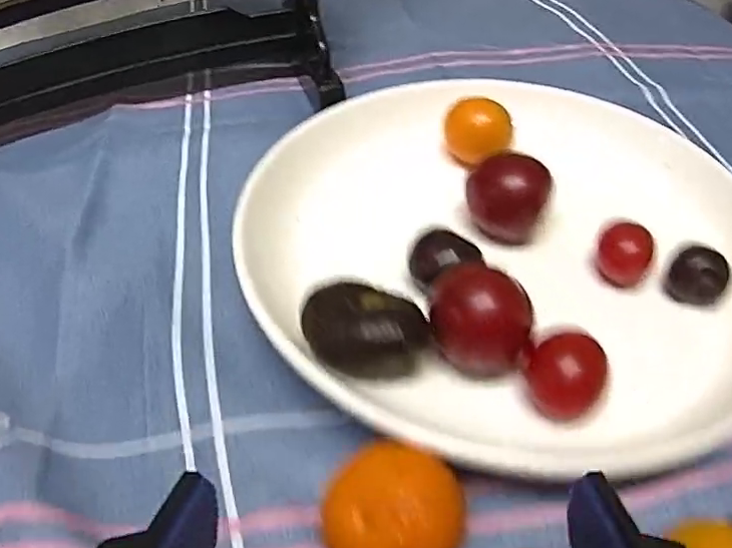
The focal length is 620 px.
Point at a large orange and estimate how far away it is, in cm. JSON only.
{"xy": [391, 516], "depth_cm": 16.8}
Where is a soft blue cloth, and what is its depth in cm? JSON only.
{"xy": [10, 306], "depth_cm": 26.3}
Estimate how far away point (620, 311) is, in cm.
26.0
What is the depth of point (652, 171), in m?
0.32
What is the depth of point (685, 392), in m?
0.23
